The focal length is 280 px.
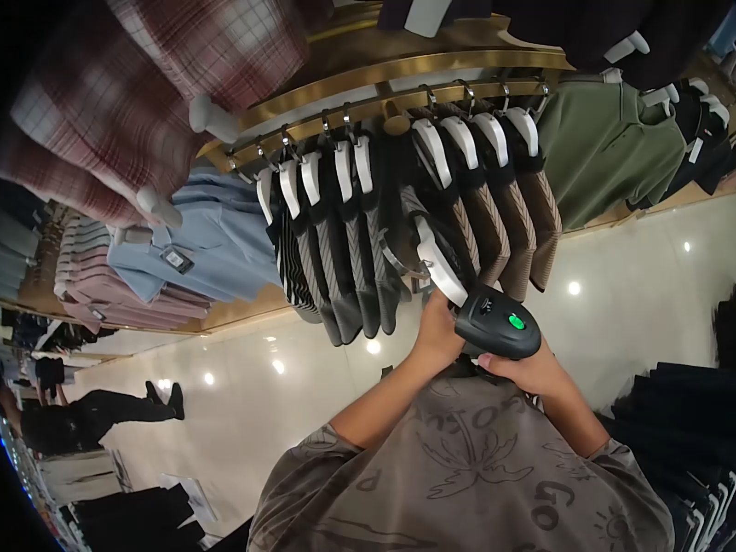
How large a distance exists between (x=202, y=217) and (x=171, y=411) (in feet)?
6.922

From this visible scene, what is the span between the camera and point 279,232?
0.539 metres

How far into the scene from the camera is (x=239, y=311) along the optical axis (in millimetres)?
1572

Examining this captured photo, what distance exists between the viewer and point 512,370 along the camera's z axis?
0.264 m

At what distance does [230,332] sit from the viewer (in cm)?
162.0

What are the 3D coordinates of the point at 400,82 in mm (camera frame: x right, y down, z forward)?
(67, -521, 627)

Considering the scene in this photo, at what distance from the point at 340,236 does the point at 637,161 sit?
78.9cm

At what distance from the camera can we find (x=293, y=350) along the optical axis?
166.3cm

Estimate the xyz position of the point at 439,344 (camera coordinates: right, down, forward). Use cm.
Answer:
(8.5, 8.2, 32.3)

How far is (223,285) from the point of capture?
0.936 m

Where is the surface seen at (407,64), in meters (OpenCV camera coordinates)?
(0.037, -0.260, 0.272)

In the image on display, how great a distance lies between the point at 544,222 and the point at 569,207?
43.8 centimetres

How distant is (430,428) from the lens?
299 millimetres

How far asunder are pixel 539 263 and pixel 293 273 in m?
0.551

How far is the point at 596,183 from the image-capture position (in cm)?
60.5

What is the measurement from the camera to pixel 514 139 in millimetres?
503
